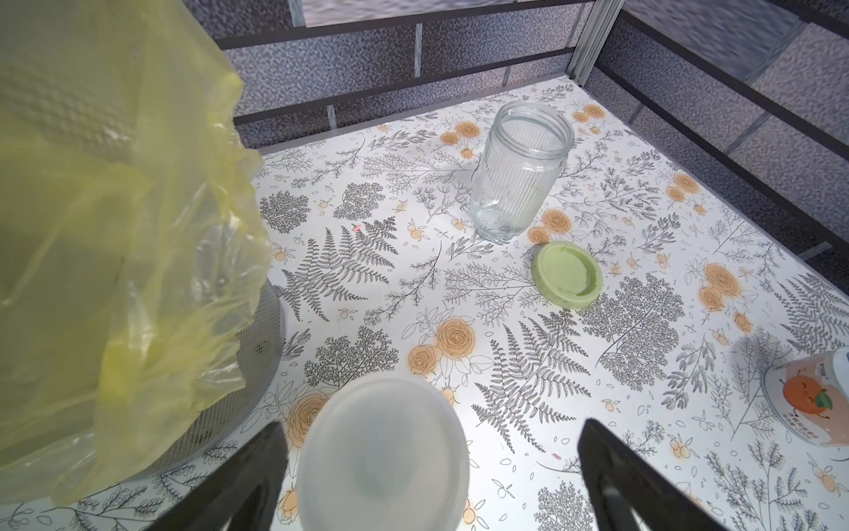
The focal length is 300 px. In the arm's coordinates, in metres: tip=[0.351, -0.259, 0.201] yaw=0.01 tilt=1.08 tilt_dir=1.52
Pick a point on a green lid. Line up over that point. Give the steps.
Green lid: pixel (567, 271)
Where the gripper would land: (427, 435)
Offset right in the image ≈ 0.186 m
Offset up in the image ≈ 0.184 m
Image right, in the arm's axes = (cos(yaw), sin(yaw)) = (cos(0.01), sin(0.01)) = (1.000, 0.010)
Image up, in the arm's axes = (-sin(yaw), cos(yaw)) = (-0.010, 1.000)
Move = offset right × image right + offset up × image up = 0.186 × (1.000, 0.010) + 0.184 × (-0.010, 1.000) = (0.184, 0.186) m
Target = tip + move = (0.351, -0.259) + (0.184, 0.186) = (0.535, -0.073) m
Distance to move = √(0.184² + 0.186²) = 0.262 m
Lined up already (within 0.02 m)? 0.262 ≥ 0.02, so no
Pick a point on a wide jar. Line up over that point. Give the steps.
Wide jar: pixel (532, 135)
Where the gripper would land: (427, 435)
Offset right in the image ≈ 0.109 m
Offset up in the image ≈ 0.254 m
Image right, in the arm's axes = (cos(yaw), sin(yaw)) = (cos(0.01), sin(0.01)) = (1.000, 0.010)
Image up, in the arm's axes = (-sin(yaw), cos(yaw)) = (-0.010, 1.000)
Move = offset right × image right + offset up × image up = 0.109 × (1.000, 0.010) + 0.254 × (-0.010, 1.000) = (0.106, 0.255) m
Target = tip + move = (0.351, -0.259) + (0.106, 0.255) = (0.457, -0.004) m
Distance to move = √(0.106² + 0.255²) = 0.276 m
Lined up already (within 0.02 m)? 0.276 ≥ 0.02, so no
